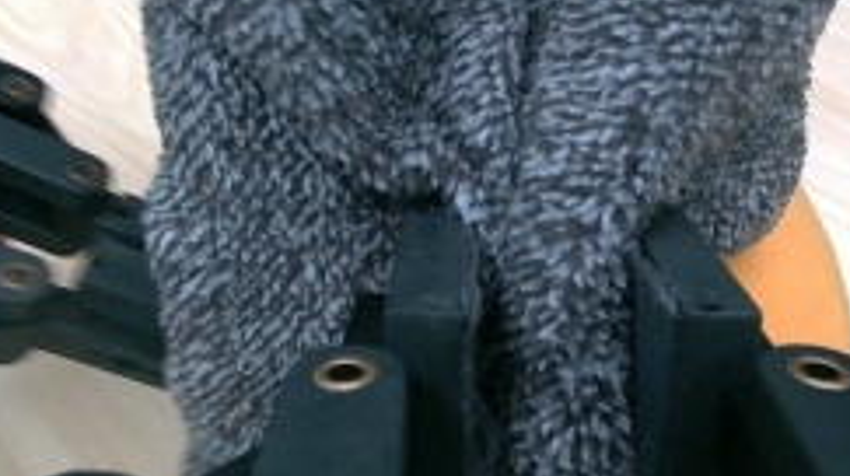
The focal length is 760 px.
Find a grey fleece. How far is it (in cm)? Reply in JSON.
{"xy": [501, 8], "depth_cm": 8.7}
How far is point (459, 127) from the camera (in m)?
0.087
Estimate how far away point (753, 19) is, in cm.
8.2
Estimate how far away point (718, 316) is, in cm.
7.1
